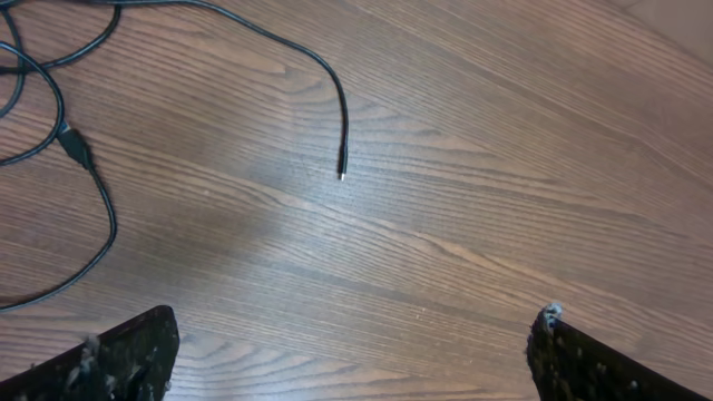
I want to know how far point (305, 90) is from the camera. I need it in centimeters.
37.5 centimetres
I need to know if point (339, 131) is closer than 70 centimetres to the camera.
Yes
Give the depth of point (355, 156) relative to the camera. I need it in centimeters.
39.4 centimetres
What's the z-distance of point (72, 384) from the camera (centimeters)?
6.2 centimetres
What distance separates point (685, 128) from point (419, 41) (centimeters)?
44.8 centimetres
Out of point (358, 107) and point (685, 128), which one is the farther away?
Point (685, 128)
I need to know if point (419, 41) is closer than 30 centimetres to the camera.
No
